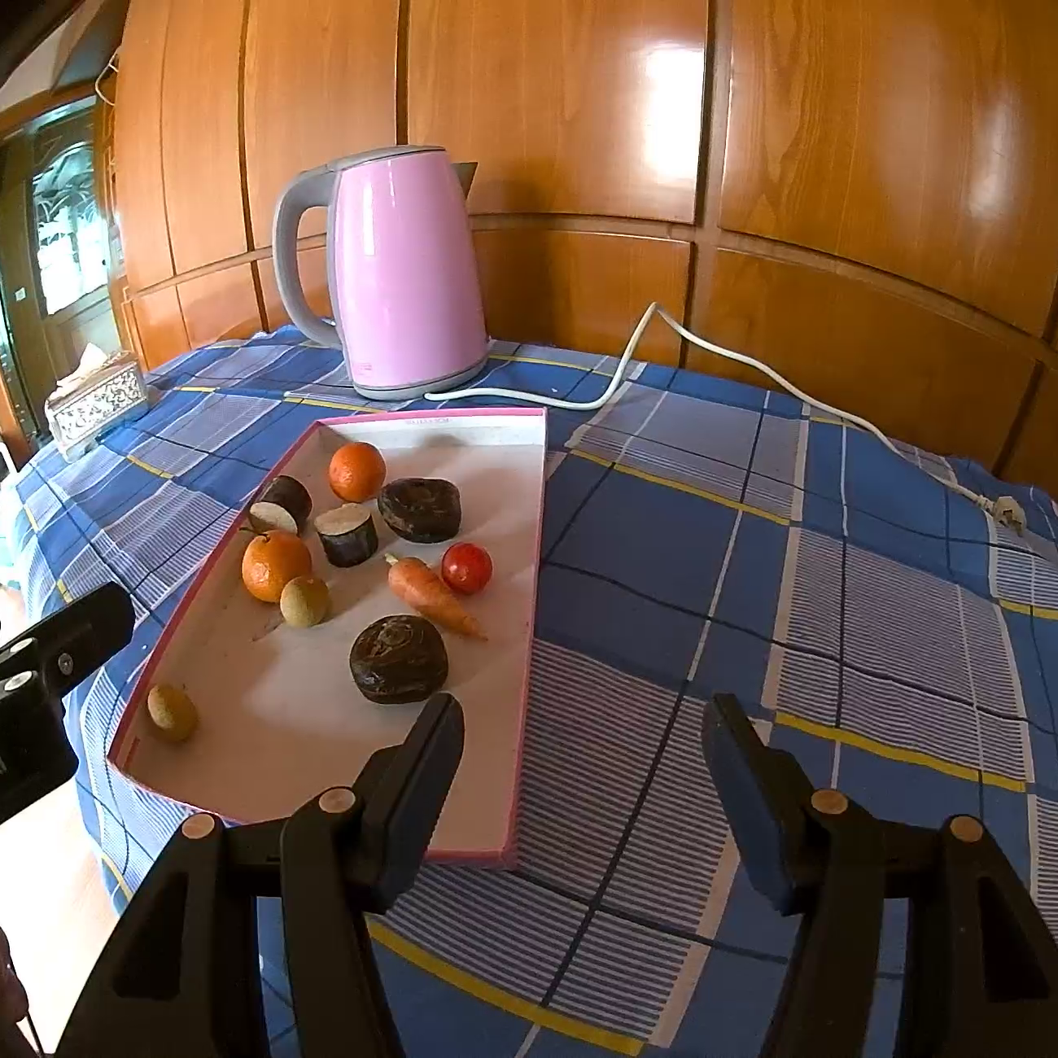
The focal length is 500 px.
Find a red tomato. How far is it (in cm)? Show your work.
Pixel: (468, 567)
Edges: (442, 560), (491, 576)
Span in pixels = √((491 - 442)² + (576 - 560)²) = 52 px
Real span ≈ 2.5 cm
Depth = focal length · real span / span in pixels = 500 · 2.5 / 52 = 24.0 cm
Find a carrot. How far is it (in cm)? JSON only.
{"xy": [413, 582], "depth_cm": 22.8}
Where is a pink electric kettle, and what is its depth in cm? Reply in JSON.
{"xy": [400, 255], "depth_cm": 34.1}
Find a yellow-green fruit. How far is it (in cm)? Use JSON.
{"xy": [305, 601], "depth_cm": 21.5}
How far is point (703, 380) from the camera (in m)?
0.458
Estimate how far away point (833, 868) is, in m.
0.056
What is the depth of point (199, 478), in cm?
34.3
